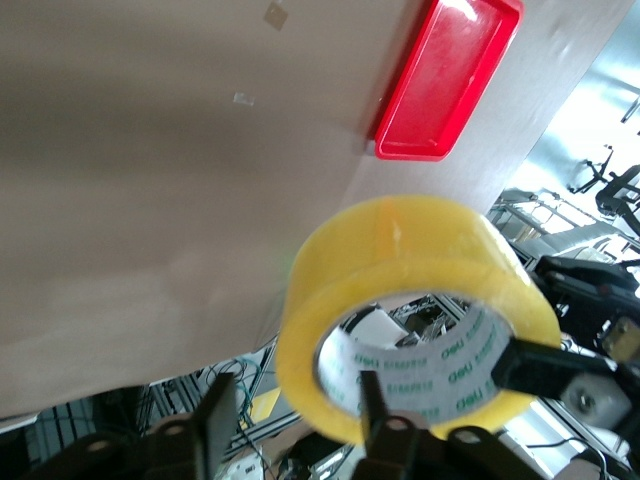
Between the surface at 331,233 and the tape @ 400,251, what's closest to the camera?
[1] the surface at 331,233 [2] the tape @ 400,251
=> 2
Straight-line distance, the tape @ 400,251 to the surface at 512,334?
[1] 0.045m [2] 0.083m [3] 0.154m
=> 2
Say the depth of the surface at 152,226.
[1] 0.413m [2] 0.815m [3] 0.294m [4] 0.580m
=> 4
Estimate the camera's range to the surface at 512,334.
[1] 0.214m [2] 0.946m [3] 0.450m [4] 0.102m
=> 1
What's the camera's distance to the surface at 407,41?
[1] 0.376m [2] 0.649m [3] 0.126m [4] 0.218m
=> 2
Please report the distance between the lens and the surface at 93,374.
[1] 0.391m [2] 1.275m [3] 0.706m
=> 3
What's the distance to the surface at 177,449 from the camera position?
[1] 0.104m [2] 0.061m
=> 1
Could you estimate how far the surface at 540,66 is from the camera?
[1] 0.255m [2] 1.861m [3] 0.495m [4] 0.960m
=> 4
